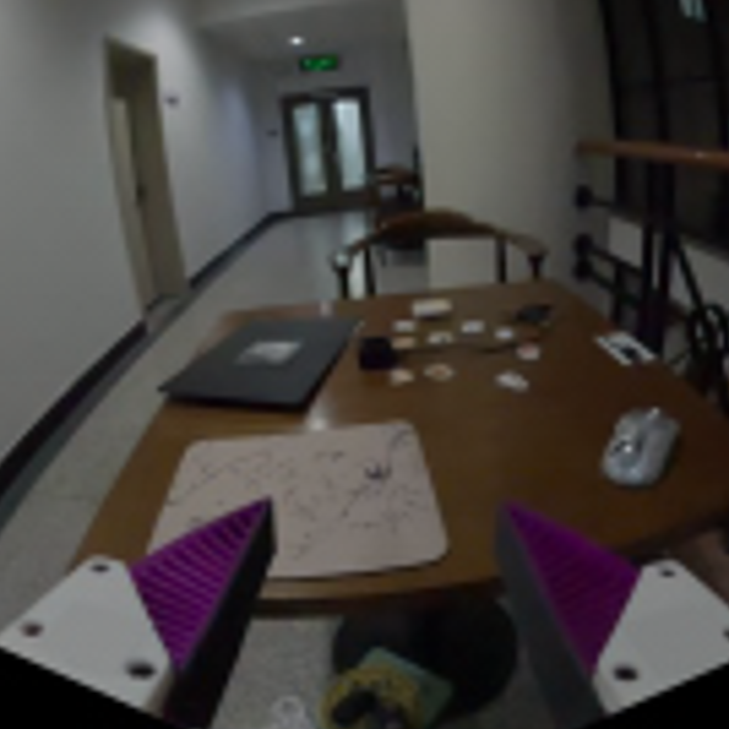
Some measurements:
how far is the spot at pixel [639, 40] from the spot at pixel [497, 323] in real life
565.6 centimeters
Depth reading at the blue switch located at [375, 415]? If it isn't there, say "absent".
absent
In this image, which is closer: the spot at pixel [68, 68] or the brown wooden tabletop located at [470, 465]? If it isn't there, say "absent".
the brown wooden tabletop located at [470, 465]
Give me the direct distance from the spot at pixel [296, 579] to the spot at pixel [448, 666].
83.9 centimeters
